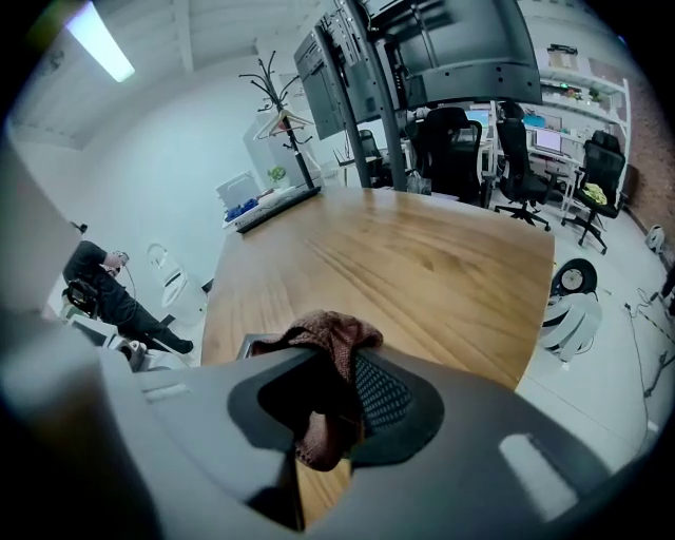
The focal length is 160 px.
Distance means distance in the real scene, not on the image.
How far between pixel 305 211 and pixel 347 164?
1.70m

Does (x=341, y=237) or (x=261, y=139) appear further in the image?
(x=261, y=139)

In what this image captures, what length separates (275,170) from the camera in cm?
105.8

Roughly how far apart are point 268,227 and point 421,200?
20.63 inches

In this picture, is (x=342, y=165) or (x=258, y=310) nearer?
(x=258, y=310)

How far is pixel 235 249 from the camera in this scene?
506 millimetres

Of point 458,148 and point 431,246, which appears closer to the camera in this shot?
point 431,246

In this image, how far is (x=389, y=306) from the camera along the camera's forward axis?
17.9 cm

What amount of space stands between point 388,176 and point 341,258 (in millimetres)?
2904

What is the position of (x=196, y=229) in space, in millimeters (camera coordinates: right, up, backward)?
(-1854, 485, -1589)

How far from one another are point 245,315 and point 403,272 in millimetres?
259

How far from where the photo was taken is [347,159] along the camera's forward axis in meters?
1.96

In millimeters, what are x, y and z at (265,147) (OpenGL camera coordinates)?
(-738, 1171, -1238)

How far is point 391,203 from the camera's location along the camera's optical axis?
39.7 centimetres

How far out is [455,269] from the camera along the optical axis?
0.608 feet

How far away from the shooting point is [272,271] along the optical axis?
31.1 cm

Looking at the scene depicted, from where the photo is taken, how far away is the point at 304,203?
667 mm

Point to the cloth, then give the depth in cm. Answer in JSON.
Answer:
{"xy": [332, 339], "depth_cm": 9.8}
